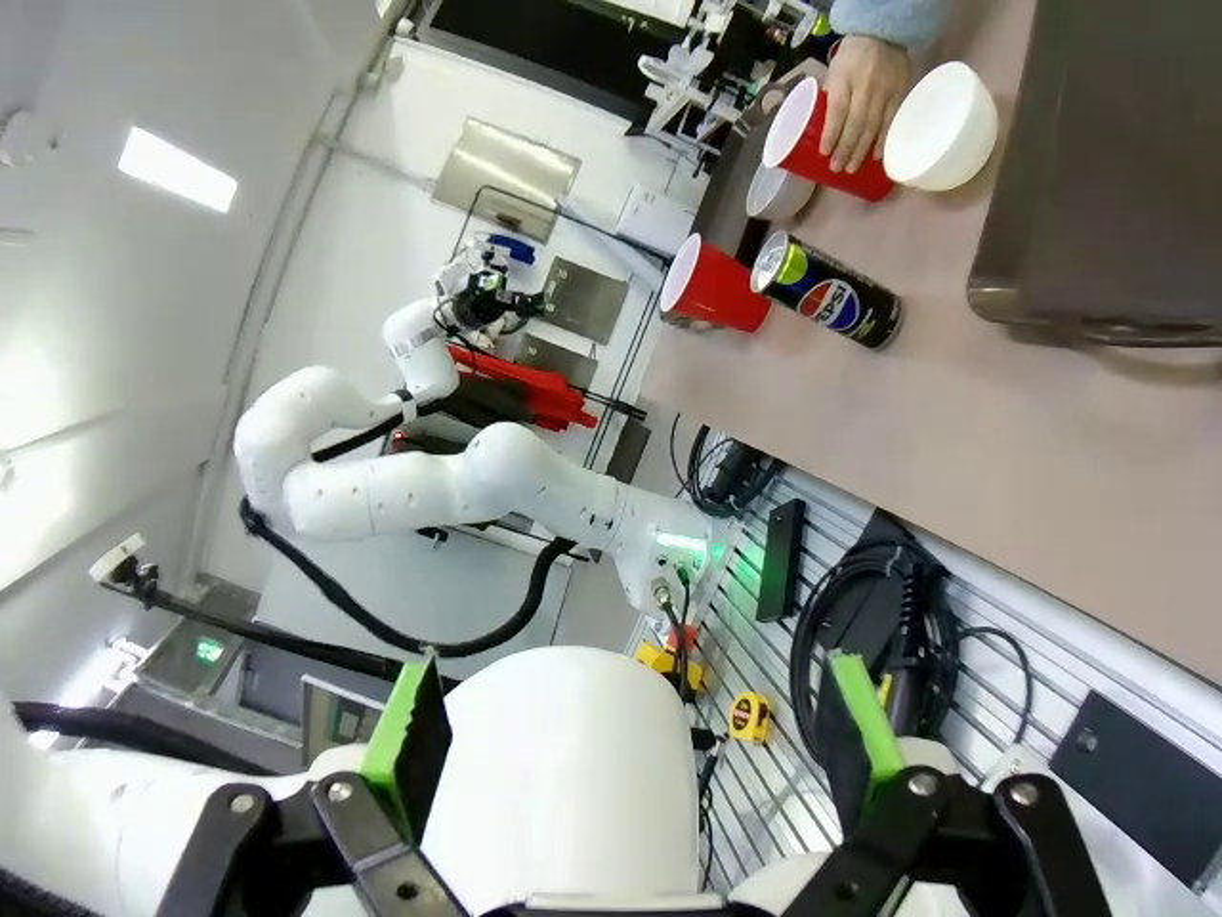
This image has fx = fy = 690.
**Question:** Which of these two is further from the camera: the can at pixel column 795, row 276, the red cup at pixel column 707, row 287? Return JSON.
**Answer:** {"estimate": "red cup"}

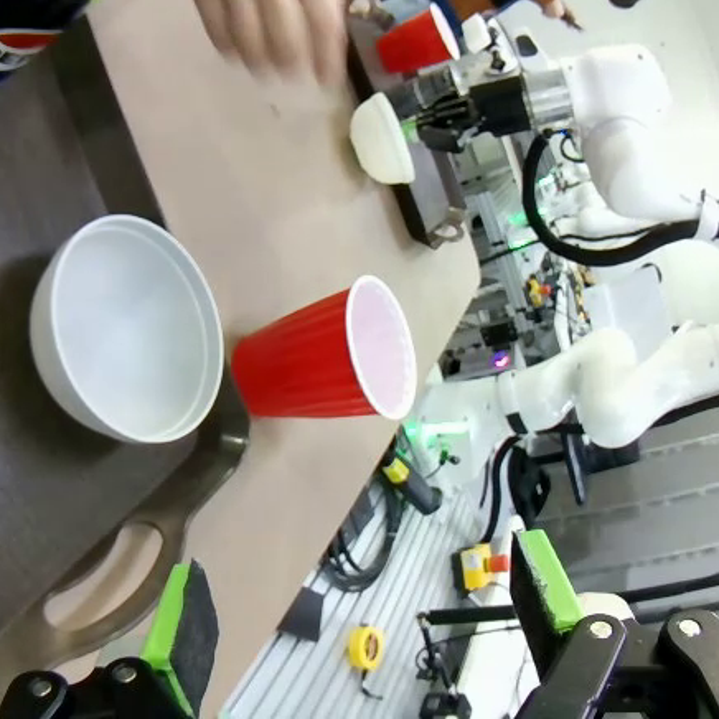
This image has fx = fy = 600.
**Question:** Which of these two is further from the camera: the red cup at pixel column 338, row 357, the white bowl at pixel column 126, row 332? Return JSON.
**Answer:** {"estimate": "red cup"}

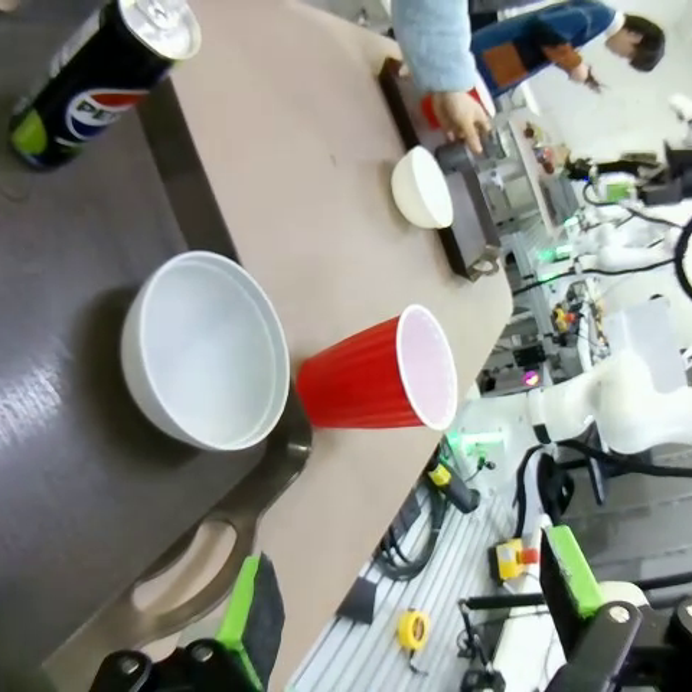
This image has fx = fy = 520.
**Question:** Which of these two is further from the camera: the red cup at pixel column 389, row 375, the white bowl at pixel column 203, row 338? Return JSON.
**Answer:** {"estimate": "red cup"}

